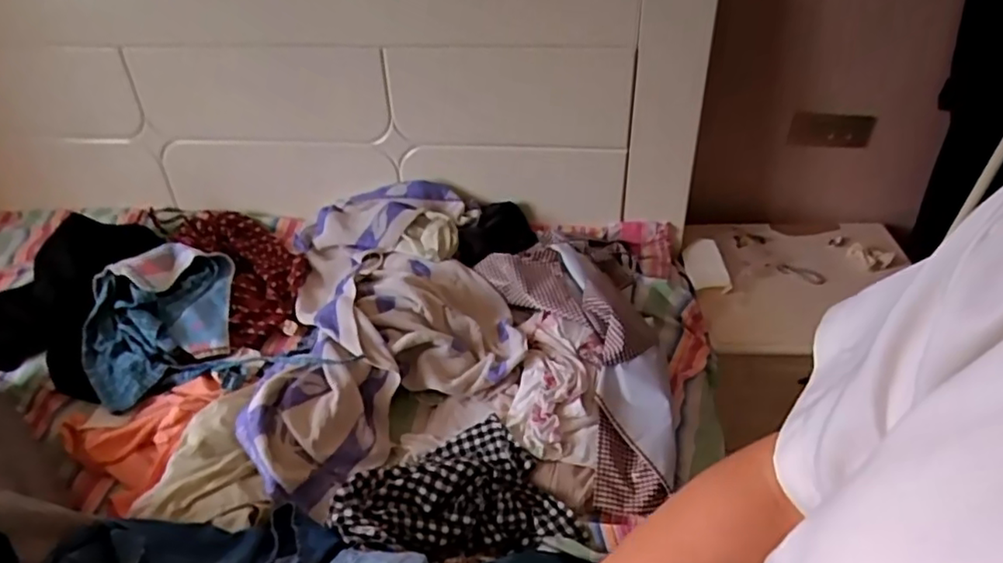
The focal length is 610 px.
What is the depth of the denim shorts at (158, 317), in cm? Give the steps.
Edge pixels: (127, 258), (127, 410)
Real size ~ 28.0 cm
Size in pixels = 410 - 258 = 152 px
Distance from the camera = focal length * real size / size in pixels = 610 * 28.0 / 152 = 112.4 cm
